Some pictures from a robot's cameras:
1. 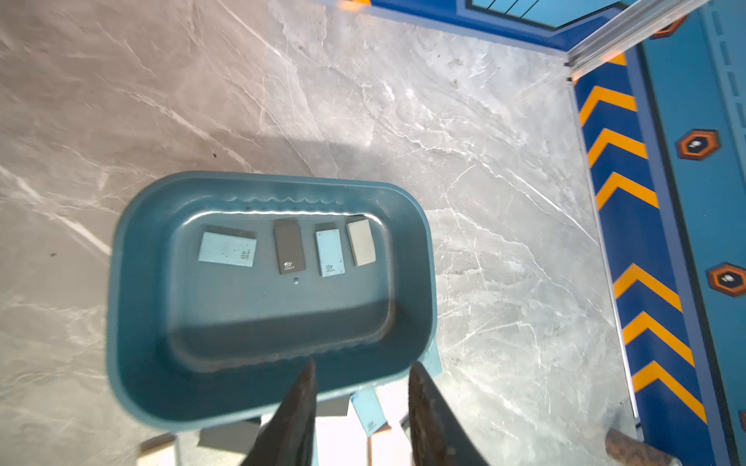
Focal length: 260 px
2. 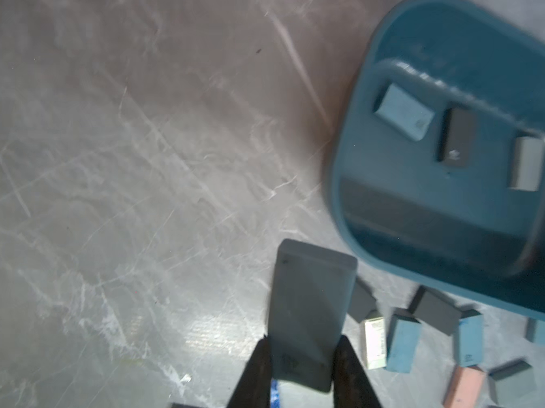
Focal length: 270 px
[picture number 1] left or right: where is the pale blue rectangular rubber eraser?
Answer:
left
